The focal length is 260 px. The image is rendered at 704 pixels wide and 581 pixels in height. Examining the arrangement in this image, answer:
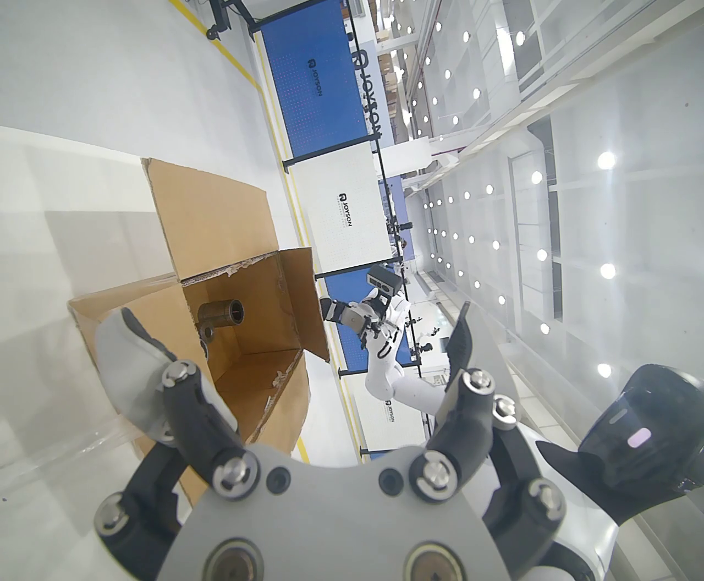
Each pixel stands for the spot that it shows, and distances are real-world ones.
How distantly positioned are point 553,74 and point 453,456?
5.854m

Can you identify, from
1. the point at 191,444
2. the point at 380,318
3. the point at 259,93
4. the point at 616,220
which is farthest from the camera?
the point at 616,220

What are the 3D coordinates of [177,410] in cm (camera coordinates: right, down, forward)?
(-4.6, 3.3, 7.4)

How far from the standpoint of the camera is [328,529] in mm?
49

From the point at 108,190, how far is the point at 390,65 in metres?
8.147

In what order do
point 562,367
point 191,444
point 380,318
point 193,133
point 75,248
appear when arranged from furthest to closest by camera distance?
point 562,367
point 193,133
point 380,318
point 75,248
point 191,444

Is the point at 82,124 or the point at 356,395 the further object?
the point at 356,395

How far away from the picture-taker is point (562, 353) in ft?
15.057

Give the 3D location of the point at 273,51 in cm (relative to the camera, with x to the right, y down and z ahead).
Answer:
(-70.2, -271.3, 278.5)

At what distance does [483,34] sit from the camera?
14.478 ft

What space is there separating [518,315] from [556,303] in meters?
0.901

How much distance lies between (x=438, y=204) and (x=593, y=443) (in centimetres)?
760.3

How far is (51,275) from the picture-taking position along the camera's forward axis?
278mm

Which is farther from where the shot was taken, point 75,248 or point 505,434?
point 75,248

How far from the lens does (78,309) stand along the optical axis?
11.32 inches

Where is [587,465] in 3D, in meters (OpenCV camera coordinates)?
(0.435, 0.294, 0.417)

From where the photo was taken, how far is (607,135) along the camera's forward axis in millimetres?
3308

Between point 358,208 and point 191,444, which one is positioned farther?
point 358,208

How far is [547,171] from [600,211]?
1.193 m

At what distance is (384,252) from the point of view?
3.162m

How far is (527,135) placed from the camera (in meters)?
4.571

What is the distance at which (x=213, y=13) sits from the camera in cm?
181.8

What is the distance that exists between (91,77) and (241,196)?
125.5 cm
